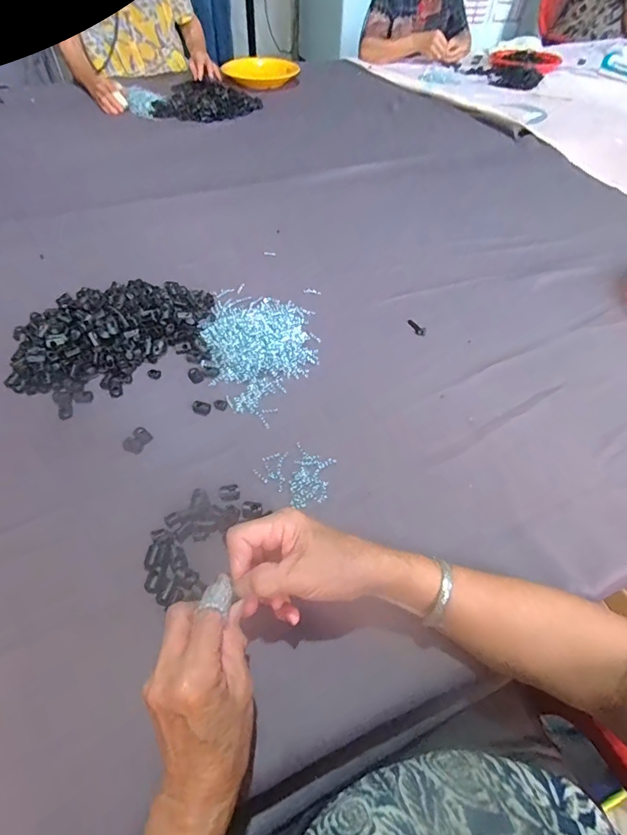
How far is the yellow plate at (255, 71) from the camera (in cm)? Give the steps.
Edge pixels: (220, 70), (300, 72)
Physical size ~ 26.3 cm
Size in the image = sqrt((300 - 220)**2 + (72 - 70)**2) = 80 px
Focal length ~ 430 px
Depth = focal length * physical size / size in the image = 430 * 26.3 / 80 = 141.4 cm
